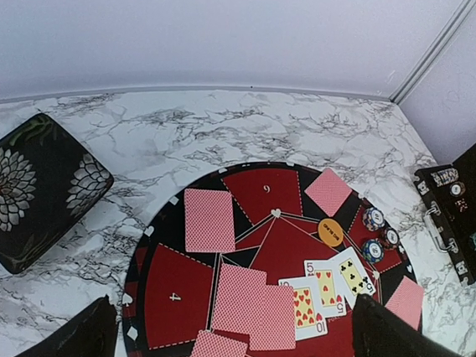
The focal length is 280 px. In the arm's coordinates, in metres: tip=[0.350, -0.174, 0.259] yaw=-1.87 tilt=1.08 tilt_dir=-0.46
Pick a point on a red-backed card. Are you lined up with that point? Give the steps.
Red-backed card: at (209, 225)
Spot straight below the gripper: (172, 336)
Offset right in the picture ≈ 0.042 m
Offset up in the picture ≈ 0.153 m
Picture right, in the arm's axes = (cos(yaw), sin(yaw)) = (cos(-1.87), sin(-1.87)) = (-0.295, -0.956)
Picture up, in the arm's axes = (-sin(yaw), cos(yaw)) = (0.956, -0.295)
Move = offset right × picture right + offset up × picture up = 0.042 × (-0.295, -0.956) + 0.153 × (0.956, -0.295) = (0.134, -0.085) m
Target = tip + move = (0.350, -0.174) + (0.134, -0.085) = (0.484, -0.259) m
Length of the move = √(0.134² + (-0.085)²) = 0.159 m
Lined up (within 0.02 m)? 0.159 ≥ 0.02, so no
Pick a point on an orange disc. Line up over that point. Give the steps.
Orange disc: at (330, 230)
Spot straight below the gripper: (172, 336)
Offset right in the picture ≈ 0.236 m
Offset up in the picture ≈ 0.161 m
Picture right, in the arm's axes = (cos(yaw), sin(yaw)) = (cos(-1.87), sin(-1.87)) = (-0.295, -0.956)
Picture up, in the arm's axes = (-sin(yaw), cos(yaw)) = (0.956, -0.295)
Move = offset right × picture right + offset up × picture up = 0.236 × (-0.295, -0.956) + 0.161 × (0.956, -0.295) = (0.084, -0.273) m
Target = tip + move = (0.350, -0.174) + (0.084, -0.273) = (0.434, -0.447) m
Length of the move = √(0.084² + (-0.273)²) = 0.286 m
Lined up before the move (within 0.02 m)? 0.286 ≥ 0.02, so no
